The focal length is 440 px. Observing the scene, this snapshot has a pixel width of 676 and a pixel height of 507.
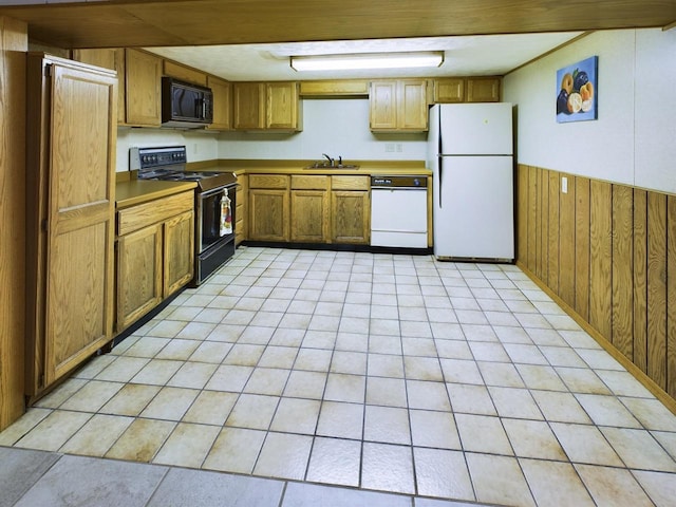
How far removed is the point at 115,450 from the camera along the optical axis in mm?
1746

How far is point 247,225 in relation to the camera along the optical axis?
212 inches

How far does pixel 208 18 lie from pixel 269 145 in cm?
403

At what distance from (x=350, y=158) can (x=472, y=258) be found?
206 cm

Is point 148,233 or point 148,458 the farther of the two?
point 148,233

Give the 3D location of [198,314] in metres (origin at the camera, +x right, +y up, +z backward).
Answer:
(-1.03, -0.45, -3.25)

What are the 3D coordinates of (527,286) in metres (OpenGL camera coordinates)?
(1.68, -0.30, -3.90)

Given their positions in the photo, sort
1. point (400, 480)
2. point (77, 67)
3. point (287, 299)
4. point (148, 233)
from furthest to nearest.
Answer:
1. point (287, 299)
2. point (148, 233)
3. point (77, 67)
4. point (400, 480)

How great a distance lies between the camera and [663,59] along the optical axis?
211 centimetres

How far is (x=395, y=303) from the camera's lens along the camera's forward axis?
3.51 m

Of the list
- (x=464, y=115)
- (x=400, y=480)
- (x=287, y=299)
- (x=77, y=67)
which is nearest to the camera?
(x=400, y=480)

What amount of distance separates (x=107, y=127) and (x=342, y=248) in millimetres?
3306

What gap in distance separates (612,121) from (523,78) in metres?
1.89

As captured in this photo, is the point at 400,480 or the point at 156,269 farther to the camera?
the point at 156,269

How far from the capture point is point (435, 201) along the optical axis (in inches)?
189

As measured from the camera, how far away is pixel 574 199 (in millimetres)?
3164

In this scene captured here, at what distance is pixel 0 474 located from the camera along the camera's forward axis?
1604 millimetres

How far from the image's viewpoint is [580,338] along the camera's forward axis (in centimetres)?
283

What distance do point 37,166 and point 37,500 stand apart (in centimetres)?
129

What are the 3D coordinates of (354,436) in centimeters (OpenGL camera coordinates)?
(7, -77, -184)

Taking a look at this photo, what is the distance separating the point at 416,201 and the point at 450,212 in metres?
0.43

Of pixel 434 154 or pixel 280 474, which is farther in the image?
pixel 434 154

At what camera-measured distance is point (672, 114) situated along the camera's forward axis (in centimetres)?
205
